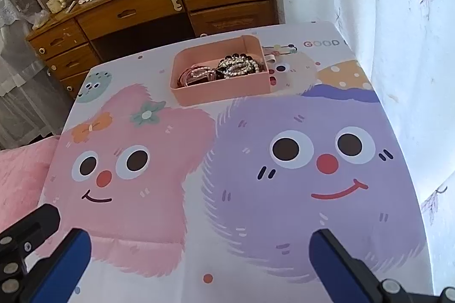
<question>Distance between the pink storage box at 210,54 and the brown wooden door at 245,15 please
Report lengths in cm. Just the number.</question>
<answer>57.4</answer>
